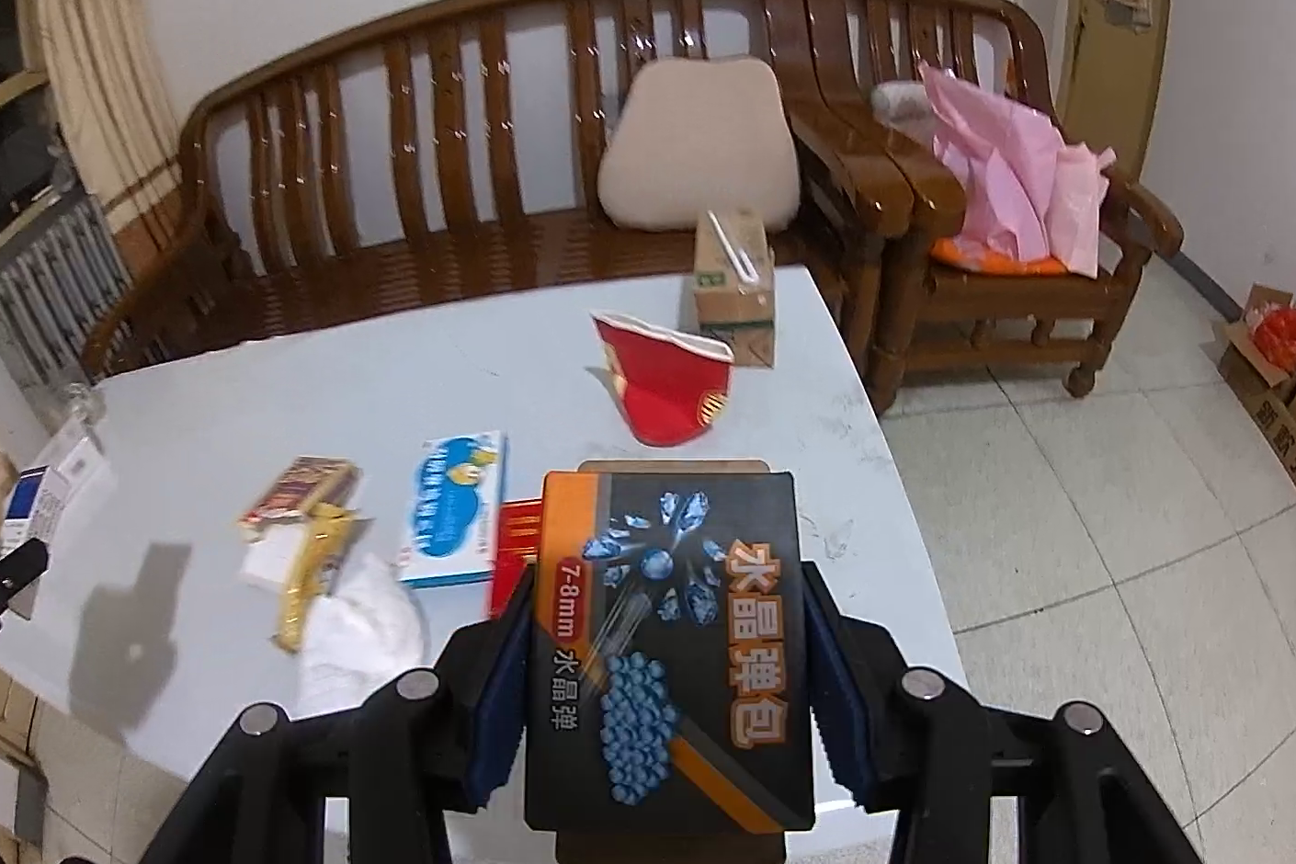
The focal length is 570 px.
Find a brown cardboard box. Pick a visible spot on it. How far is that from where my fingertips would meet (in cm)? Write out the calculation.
Where the fingertips would meet: pixel (679, 596), depth ≈ 12.9 cm
Brown cardboard box: pixel (734, 282), depth ≈ 37.8 cm
Forward = object depth − fingertip depth = 37.8 − 12.9 = 24.9 cm
Right of the fingertips ≈ 4.0 cm
Down from the fingertips ≈ -14.5 cm
Distance = √(forward² + right² + down²) = √(24.9² + 4.0² + (-14.5)²) = 29.1 cm
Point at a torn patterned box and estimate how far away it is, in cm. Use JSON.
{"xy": [300, 494], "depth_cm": 33.0}
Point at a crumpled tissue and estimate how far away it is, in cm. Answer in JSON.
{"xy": [358, 645], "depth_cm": 25.4}
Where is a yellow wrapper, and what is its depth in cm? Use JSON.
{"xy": [312, 576], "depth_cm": 28.8}
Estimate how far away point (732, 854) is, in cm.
8.4
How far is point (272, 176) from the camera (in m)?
1.122
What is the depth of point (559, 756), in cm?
8.4
